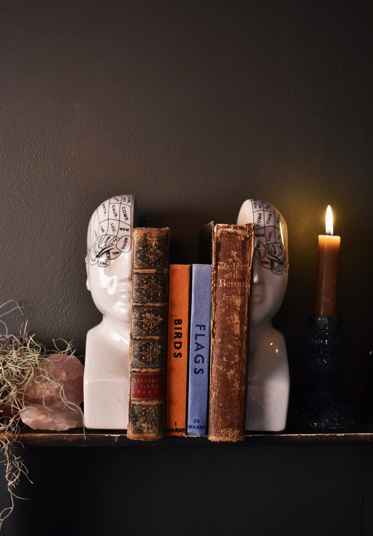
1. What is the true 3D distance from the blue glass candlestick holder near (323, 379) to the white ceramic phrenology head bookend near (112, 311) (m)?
roughly 0.212 metres
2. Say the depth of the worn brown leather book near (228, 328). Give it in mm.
It's roughly 471 millimetres from the lens.
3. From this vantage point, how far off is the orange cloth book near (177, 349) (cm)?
Close to 48.4 centimetres.
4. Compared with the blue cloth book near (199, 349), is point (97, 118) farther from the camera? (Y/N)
Y
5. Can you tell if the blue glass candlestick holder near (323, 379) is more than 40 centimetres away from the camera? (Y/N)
Y
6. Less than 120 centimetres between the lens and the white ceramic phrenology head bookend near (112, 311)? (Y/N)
Y
